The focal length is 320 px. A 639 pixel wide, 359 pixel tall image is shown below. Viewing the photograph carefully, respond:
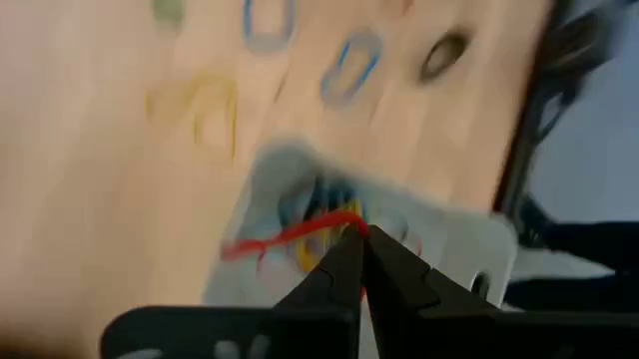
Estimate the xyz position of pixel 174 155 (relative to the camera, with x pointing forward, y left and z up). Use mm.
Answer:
(274, 126, 24)

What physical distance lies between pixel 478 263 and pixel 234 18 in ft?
0.963

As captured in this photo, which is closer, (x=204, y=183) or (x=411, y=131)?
(x=204, y=183)

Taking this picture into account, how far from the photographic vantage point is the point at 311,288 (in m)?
0.063

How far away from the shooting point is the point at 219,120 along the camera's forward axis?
282 millimetres

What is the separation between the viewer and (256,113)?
0.942 feet

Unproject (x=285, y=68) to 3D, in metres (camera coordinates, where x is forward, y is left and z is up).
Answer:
(0.293, 0.034, 0.104)

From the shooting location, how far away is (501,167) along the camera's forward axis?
0.323 meters

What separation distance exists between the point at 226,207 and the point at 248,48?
14.4 cm

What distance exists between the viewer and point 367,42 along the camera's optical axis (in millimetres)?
307

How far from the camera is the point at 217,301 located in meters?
0.273

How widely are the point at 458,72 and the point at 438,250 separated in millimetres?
177

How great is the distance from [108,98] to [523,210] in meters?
0.397

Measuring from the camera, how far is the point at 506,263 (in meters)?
0.229

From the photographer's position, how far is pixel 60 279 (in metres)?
0.256

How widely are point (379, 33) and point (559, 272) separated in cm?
30.4

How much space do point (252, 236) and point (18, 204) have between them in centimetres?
18.5

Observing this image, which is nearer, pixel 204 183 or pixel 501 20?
pixel 204 183

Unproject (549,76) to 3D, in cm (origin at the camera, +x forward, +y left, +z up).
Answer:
(31.9, -22.7, 10.7)

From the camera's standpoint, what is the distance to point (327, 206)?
0.291 meters

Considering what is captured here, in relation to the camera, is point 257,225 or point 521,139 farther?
point 521,139
